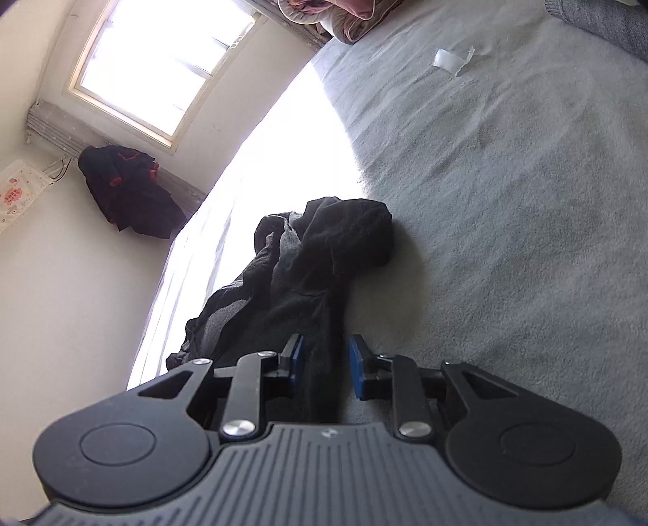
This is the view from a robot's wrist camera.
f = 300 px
Question: The spot at (x=576, y=286) vs the dark jacket near (x=130, y=190): is the first one farther from the camera? Answer in JSON.
Answer: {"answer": false}

Question: Check: the small white scrap near (x=452, y=61) nearer than 47cm to camera? Answer in JSON.
Answer: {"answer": true}

Question: Tell me the distance from the camera to the spot at (x=152, y=120). Report lengths in centimeters. Answer in JSON.
Answer: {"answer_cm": 215.9}

Question: what depth is the spot at (x=101, y=302) at
Report lengths in centimeters. Answer in JSON.
Answer: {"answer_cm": 171.2}

Question: which one closer to camera, the spot at (x=282, y=87) or the spot at (x=350, y=111)? Answer in JSON.
Answer: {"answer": "spot at (x=350, y=111)"}

Question: Say whether the spot at (x=336, y=151) sits closer to the lens than the spot at (x=475, y=246) does. Answer in JSON.
Answer: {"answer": false}

Question: Distance from the small white scrap near (x=452, y=61) to the dark jacket near (x=130, y=190)? Report lengths in centimeters. Answer in JSON.
Answer: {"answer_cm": 256.6}

